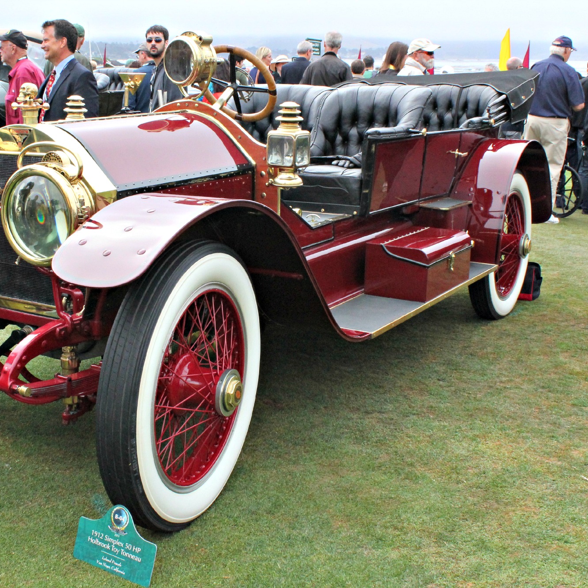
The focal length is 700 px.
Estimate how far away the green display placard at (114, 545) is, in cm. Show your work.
Endpoints: (78, 523), (155, 555)
True size ~ 23.4 cm
Size in pixels = sqrt((155 - 78)**2 + (555 - 523)**2) = 83 px
Depth = focal length * true size / size in pixels = 700 * 23.4 / 83 = 197.3 cm
